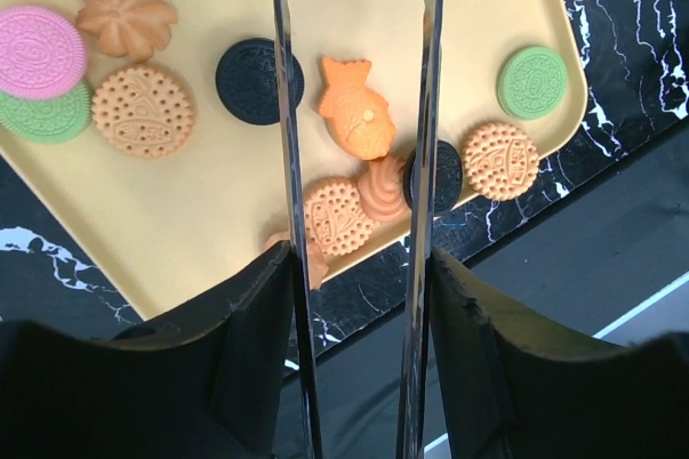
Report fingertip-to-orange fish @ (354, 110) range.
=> I'd put it at 12.0 cm.
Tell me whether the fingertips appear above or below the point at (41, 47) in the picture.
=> The fingertips appear below the point at (41, 47) in the picture.
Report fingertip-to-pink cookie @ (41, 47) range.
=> I'd put it at 18.5 cm.
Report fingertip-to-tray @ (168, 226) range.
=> I'd put it at 15.9 cm.
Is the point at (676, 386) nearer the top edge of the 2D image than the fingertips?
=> No.
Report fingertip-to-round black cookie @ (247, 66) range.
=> I'd put it at 13.5 cm.
